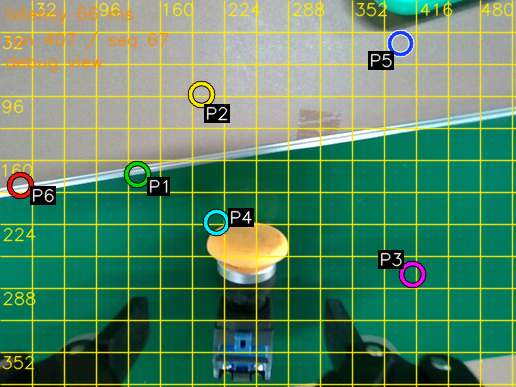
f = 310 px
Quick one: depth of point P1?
15.9cm
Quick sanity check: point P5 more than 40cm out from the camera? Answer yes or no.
no
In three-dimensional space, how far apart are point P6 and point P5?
28.9cm
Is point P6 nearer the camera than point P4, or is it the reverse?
point P4
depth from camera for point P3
17.6cm
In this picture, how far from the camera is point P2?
21.5cm
